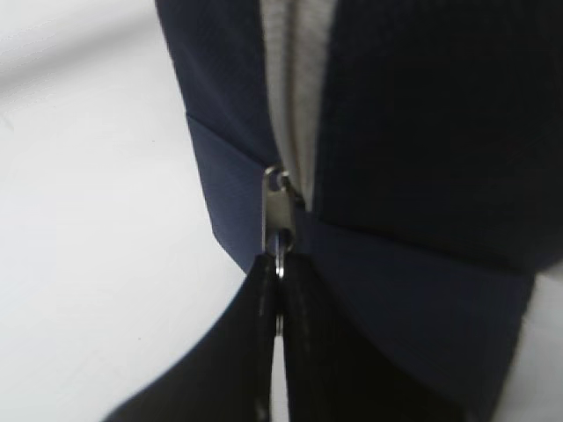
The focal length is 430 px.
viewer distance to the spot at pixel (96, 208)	10.2 in
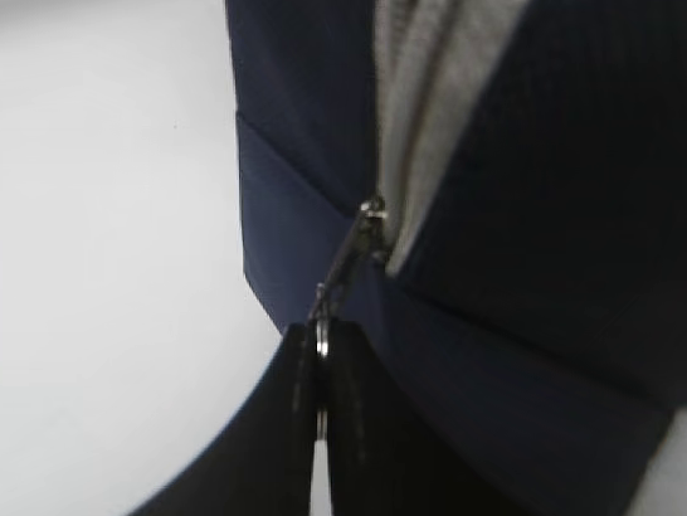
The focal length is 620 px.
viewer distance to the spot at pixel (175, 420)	8.0 in
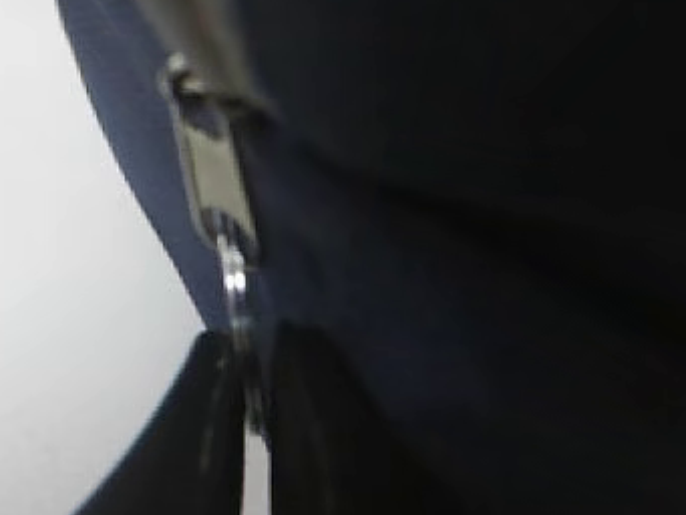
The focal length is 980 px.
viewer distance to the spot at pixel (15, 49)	9.0 in
